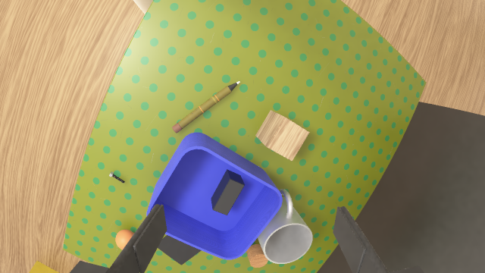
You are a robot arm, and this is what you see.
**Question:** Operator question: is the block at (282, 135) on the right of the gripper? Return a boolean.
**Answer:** true

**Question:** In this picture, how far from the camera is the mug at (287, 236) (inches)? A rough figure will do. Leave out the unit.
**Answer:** 19

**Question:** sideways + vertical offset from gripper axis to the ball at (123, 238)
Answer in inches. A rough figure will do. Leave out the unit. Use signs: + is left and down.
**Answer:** (9, 8)

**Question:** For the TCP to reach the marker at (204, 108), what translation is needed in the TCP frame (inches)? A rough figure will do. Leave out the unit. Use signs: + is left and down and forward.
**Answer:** (3, -1, 11)

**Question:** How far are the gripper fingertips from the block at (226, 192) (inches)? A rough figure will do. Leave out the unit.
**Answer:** 11

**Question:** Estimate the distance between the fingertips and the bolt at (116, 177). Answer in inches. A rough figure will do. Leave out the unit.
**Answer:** 14

